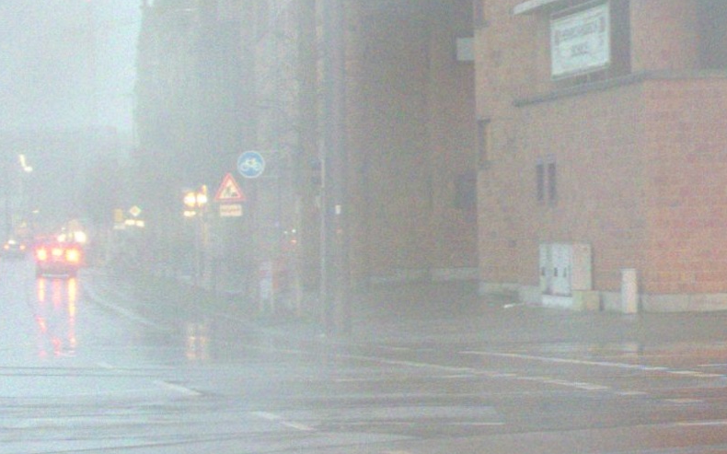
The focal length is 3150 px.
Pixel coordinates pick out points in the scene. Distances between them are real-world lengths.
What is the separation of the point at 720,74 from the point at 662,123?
65.4 inches

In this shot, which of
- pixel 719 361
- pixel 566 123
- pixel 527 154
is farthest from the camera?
pixel 527 154

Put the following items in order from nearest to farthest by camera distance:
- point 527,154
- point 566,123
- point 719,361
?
1. point 719,361
2. point 566,123
3. point 527,154

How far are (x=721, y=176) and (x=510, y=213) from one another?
53.6ft

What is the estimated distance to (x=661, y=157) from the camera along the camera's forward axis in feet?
197

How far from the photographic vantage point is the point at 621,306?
205 ft

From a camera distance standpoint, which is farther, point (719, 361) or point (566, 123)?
point (566, 123)

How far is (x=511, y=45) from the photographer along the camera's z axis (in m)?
75.0

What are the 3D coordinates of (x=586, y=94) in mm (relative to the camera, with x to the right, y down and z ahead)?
(4692, -2768, 66250)

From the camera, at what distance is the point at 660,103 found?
195 ft

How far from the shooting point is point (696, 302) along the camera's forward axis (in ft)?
193

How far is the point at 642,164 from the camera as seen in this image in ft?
201

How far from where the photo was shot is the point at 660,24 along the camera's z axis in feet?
198

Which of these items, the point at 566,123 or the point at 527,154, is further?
the point at 527,154

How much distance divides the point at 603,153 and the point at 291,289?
33.5 ft

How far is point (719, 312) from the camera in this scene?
2315 inches

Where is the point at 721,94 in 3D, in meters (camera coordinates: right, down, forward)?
(6.70, -2.47, 58.74)

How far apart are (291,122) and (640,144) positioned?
12.6 metres

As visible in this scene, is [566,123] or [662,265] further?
[566,123]

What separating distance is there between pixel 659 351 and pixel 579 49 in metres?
11.7

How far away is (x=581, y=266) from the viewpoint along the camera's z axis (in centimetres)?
6530

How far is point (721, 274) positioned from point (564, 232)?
402 inches

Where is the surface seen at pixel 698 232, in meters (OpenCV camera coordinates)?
(6.28, 0.10, 58.80)
